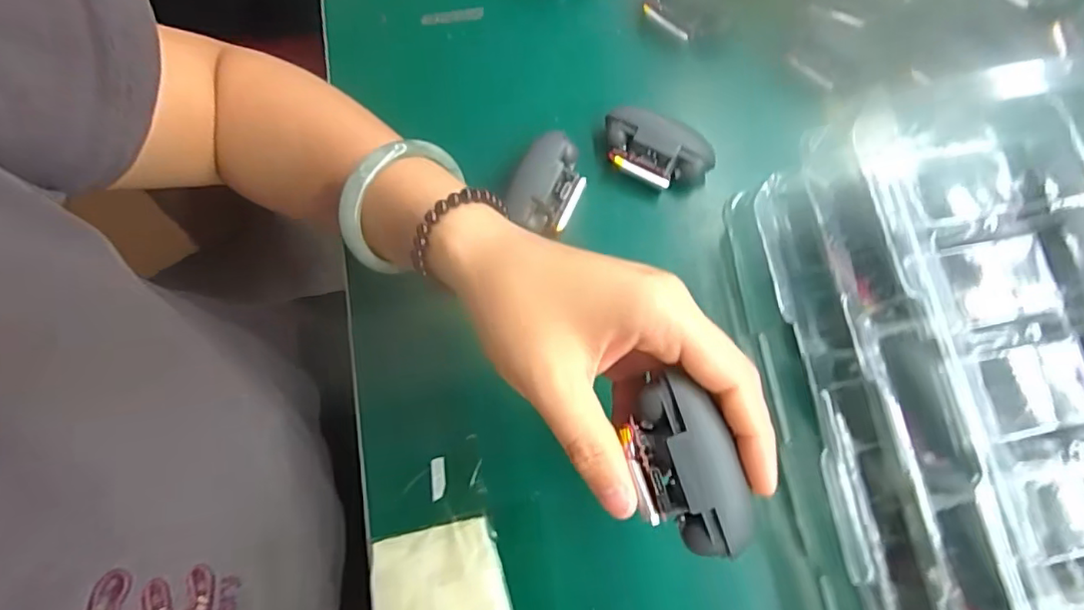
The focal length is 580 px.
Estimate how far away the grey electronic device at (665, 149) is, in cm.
33.1
